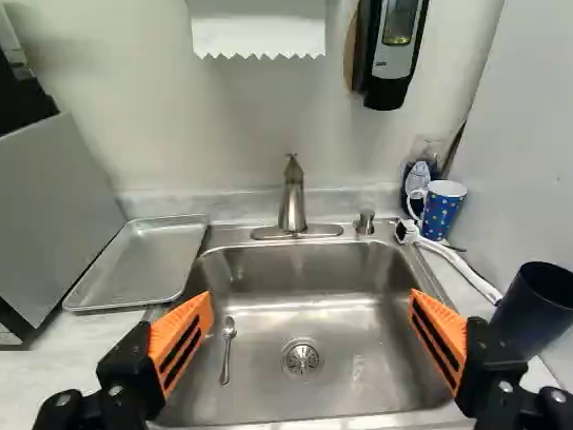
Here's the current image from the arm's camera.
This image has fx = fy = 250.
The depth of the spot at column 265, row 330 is 27 inches.
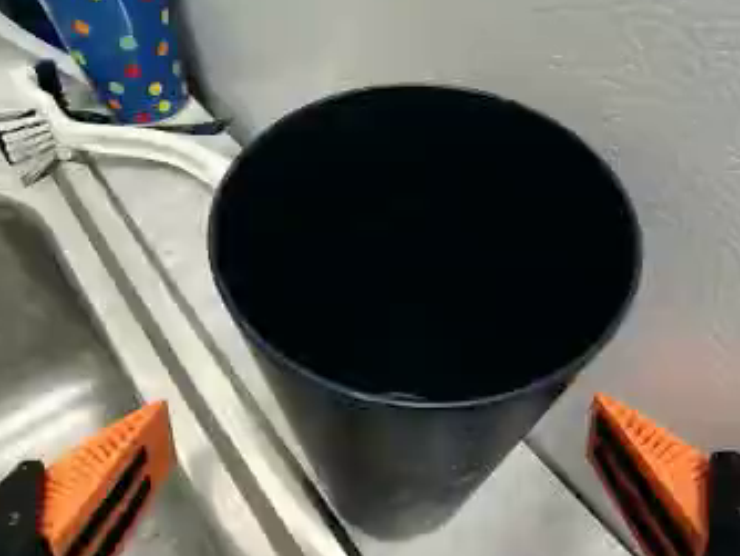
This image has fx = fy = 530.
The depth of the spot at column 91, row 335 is 17 inches.
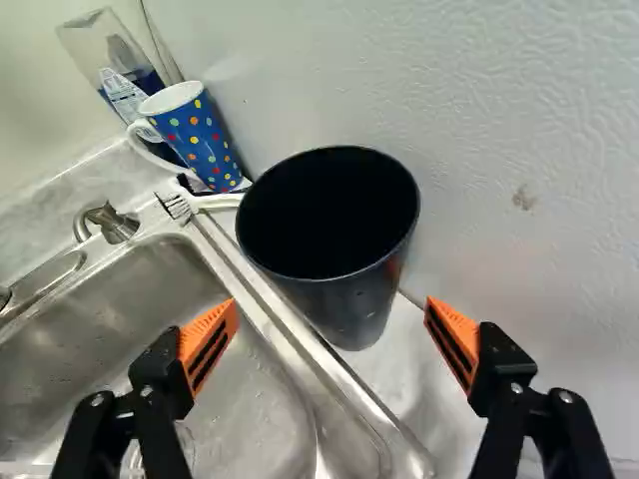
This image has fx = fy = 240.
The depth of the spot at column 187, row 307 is 18 inches.
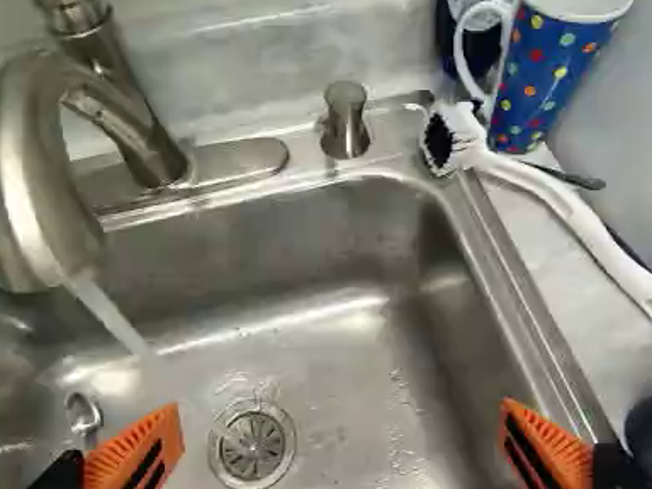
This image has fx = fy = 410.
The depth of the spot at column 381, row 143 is 18 inches.
